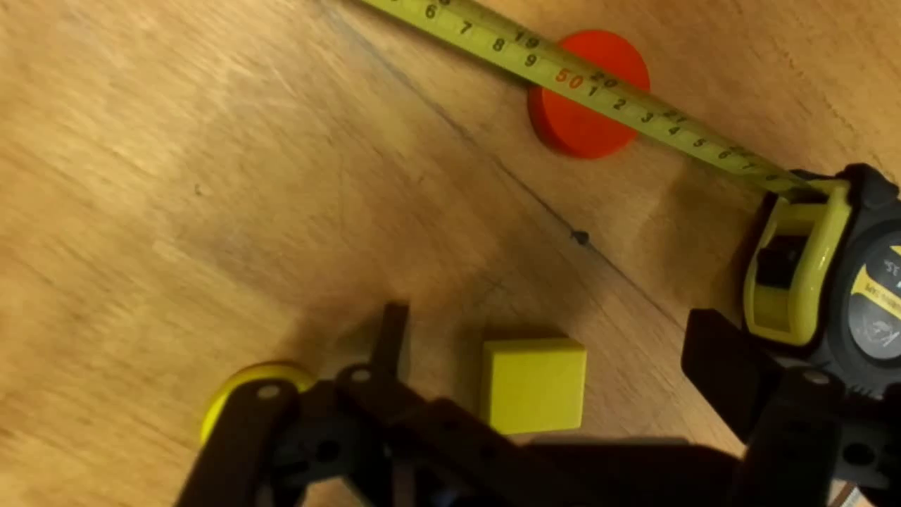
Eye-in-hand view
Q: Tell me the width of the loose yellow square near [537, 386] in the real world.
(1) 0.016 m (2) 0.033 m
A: 2
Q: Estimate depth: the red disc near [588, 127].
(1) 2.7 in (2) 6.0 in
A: 2
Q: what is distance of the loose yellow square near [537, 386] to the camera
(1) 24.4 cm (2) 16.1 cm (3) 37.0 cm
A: 2
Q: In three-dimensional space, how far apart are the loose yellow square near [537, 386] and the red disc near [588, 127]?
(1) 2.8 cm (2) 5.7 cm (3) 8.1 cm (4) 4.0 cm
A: 3
